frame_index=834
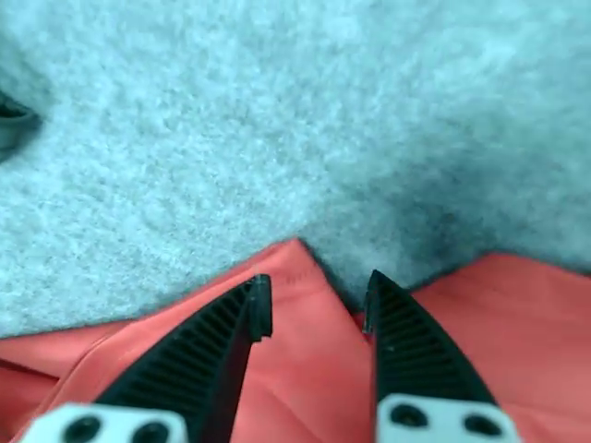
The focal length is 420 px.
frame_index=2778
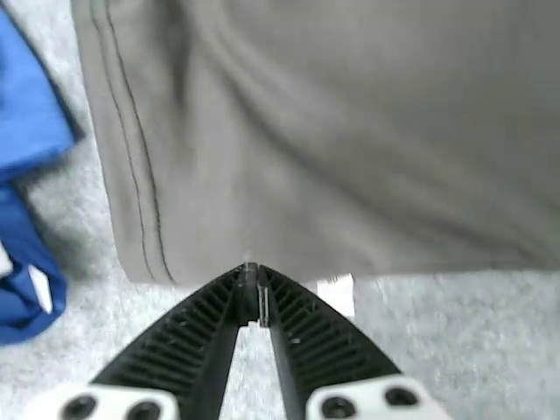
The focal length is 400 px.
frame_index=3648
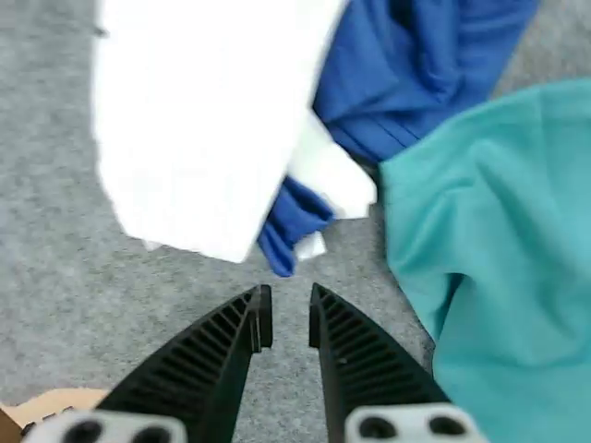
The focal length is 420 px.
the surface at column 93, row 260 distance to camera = 216 mm
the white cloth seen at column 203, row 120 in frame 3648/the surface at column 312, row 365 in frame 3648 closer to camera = the white cloth seen at column 203, row 120 in frame 3648
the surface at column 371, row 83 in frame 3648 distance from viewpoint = 138 mm
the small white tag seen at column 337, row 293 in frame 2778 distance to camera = 182 mm
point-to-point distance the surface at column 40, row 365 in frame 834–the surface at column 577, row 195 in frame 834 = 209 mm
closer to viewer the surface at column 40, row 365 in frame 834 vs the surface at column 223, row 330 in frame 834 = the surface at column 223, row 330 in frame 834
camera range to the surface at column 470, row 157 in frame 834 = 113 mm
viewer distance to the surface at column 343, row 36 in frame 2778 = 151 mm
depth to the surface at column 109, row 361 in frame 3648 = 242 mm
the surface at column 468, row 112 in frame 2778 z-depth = 158 mm
